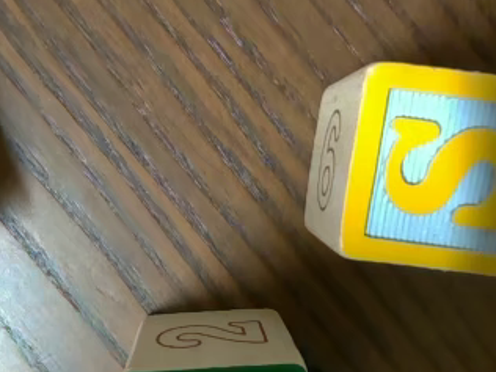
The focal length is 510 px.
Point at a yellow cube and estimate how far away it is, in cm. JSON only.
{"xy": [435, 151], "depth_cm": 7.5}
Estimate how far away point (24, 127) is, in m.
0.11
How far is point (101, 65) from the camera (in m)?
0.10
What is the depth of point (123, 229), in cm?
10.8
